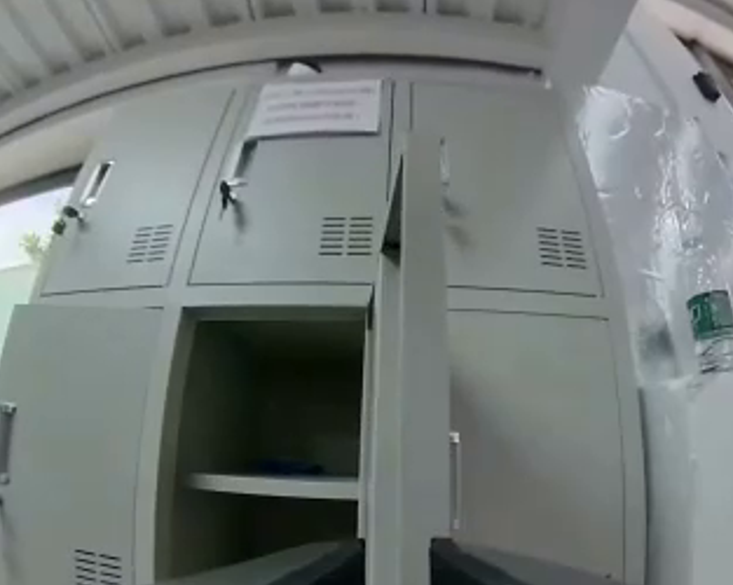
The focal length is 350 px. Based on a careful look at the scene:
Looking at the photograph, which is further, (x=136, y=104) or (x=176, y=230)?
(x=136, y=104)

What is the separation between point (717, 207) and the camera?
500 millimetres

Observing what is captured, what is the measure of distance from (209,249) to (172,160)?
0.219m

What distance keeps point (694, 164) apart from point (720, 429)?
0.571 m

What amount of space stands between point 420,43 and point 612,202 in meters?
1.237

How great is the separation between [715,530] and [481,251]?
17.68 inches

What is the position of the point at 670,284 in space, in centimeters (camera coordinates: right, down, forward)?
(44.1, -3.1, 41.7)

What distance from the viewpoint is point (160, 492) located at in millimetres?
343

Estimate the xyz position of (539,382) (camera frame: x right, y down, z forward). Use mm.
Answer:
(198, 99, 365)

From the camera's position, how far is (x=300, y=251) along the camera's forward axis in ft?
1.515

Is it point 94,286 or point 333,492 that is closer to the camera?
point 333,492

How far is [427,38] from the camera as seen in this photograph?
4.350ft

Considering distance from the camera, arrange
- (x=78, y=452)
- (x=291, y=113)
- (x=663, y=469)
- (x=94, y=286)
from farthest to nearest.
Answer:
(x=291, y=113), (x=94, y=286), (x=78, y=452), (x=663, y=469)

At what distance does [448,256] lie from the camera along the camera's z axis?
0.446 metres

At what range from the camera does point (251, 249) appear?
0.470 meters

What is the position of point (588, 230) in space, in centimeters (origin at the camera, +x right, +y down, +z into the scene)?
(31.4, -10.0, 45.7)

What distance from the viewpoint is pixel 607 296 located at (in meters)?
0.410

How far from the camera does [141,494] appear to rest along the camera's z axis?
1.102 feet

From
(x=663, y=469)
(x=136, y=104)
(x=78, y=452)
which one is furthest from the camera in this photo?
(x=136, y=104)

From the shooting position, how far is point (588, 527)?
0.285 meters

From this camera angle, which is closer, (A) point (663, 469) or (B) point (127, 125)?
(A) point (663, 469)

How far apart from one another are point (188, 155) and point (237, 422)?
45.5cm

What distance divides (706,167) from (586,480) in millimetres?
715
